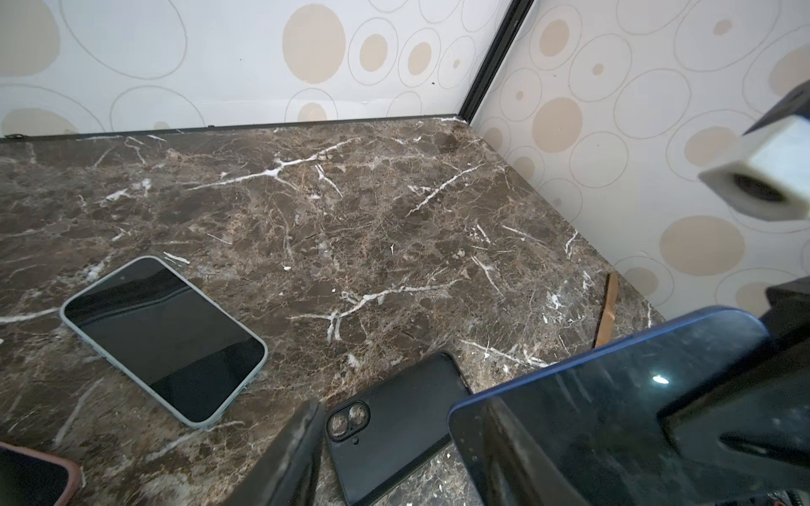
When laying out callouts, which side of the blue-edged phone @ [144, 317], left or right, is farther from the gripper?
left

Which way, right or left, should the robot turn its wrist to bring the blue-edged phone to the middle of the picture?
left

